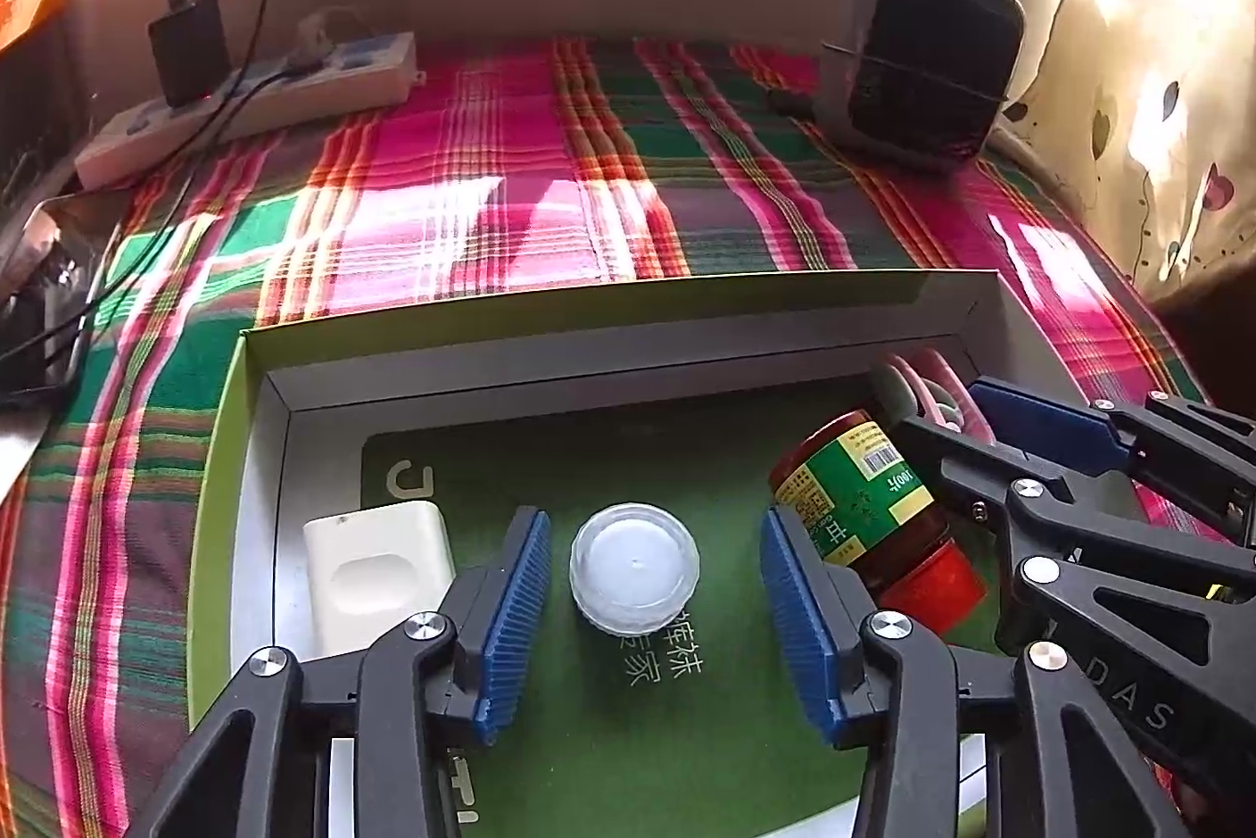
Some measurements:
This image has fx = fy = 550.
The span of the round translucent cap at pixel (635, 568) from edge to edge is 3 cm.
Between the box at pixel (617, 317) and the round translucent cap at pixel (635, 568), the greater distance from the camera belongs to the box.
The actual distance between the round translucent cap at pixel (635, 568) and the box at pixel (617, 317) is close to 7 cm.
